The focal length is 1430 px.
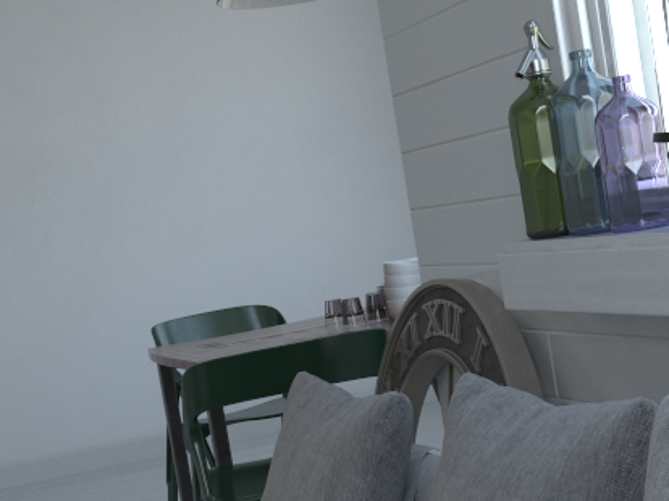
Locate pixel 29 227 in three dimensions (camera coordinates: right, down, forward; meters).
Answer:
(-1.85, -0.14, 8.62)

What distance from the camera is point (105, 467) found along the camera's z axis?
869 centimetres

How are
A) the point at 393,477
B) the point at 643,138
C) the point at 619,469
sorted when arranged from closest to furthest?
the point at 619,469 → the point at 393,477 → the point at 643,138

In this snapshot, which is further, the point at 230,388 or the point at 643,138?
the point at 643,138

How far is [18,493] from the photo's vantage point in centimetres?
823

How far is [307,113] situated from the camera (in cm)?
918

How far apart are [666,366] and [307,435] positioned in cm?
73

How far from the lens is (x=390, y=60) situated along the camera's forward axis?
3.74 meters

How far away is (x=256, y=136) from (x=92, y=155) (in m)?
1.05

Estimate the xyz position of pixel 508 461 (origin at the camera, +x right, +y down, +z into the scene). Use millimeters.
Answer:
(265, 324, 2205)

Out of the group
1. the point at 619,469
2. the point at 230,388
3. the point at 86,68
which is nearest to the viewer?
the point at 619,469

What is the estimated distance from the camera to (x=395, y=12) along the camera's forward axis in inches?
144

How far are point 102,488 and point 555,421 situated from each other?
20.0ft

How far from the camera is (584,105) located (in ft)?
26.8

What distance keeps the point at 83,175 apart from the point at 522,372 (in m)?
6.03

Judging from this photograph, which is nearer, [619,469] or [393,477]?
[619,469]

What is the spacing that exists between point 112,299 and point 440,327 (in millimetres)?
5516

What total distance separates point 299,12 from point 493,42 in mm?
6151

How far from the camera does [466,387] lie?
8.18ft

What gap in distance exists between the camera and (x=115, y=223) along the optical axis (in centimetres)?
879

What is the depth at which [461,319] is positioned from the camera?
3366 millimetres

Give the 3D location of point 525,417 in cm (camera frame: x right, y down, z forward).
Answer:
(30, 26, 228)
